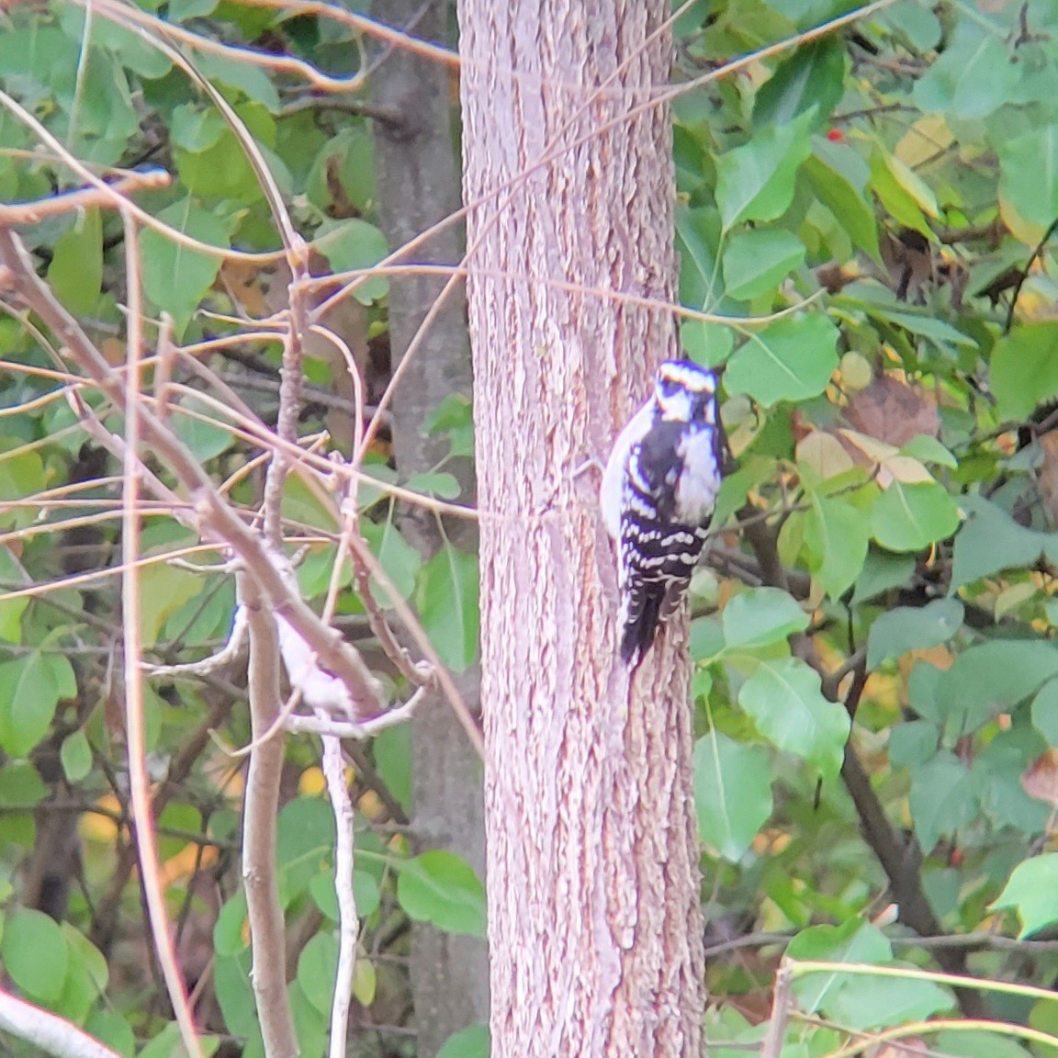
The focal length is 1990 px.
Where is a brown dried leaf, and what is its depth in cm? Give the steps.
Pixel: (893, 411)
Endpoints: (849, 405), (939, 419)
Size in pixels = √((939 − 849)² + (419 − 405)²) = 91 px
Physical size ≈ 5.4 cm
Distance = focal length × physical size ÷ size in pixels = 1990 × 5.4 ÷ 91 = 118.1 cm
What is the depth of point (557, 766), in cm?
92.6
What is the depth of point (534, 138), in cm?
95.5
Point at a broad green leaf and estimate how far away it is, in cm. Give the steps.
Pixel: (181, 263)
Endpoints: (176, 334), (193, 201)
Size in pixels = √((193 − 176)² + (334 − 201)²) = 134 px
Physical size ≈ 7.0 cm
Distance = focal length × physical size ÷ size in pixels = 1990 × 7.0 ÷ 134 = 104.0 cm
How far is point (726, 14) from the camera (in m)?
1.109
